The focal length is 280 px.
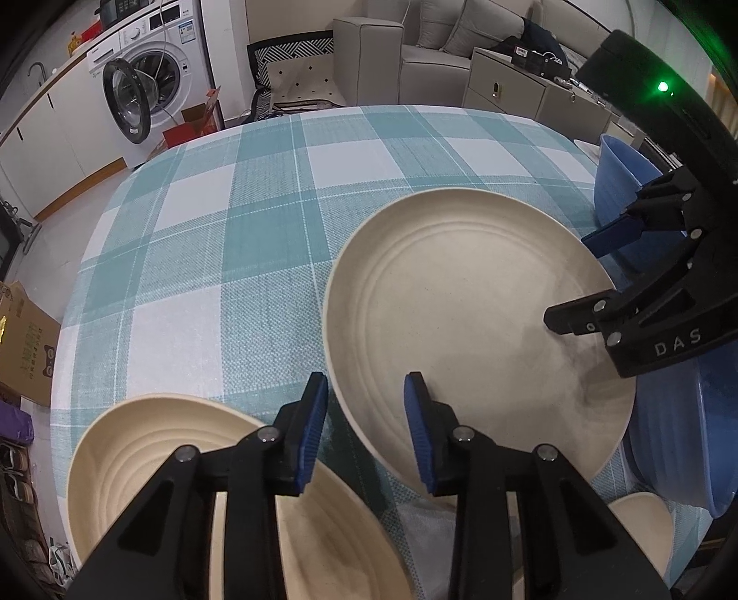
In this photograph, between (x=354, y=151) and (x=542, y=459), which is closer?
(x=542, y=459)

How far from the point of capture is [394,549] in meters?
0.08

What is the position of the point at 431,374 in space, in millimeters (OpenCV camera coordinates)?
(34, 35, 142)

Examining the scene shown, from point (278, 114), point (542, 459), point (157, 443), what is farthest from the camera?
point (278, 114)

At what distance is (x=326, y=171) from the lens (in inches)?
8.84

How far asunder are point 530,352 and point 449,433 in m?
0.10

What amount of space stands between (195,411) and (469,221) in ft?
0.66

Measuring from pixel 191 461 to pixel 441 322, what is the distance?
0.452ft

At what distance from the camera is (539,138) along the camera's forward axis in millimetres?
308

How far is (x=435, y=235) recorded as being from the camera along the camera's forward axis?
179 mm

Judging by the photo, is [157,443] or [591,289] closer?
[157,443]

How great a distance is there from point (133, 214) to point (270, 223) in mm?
171

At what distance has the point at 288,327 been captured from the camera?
0.503 feet

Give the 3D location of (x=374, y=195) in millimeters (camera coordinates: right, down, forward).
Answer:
(6, -88, 210)

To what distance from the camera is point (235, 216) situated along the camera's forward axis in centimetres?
19.6

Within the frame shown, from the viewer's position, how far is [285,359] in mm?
144

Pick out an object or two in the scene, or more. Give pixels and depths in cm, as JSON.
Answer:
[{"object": "teal-and-white checked cloth", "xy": [222, 259], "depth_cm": 17.6}]

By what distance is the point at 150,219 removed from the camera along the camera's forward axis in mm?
198
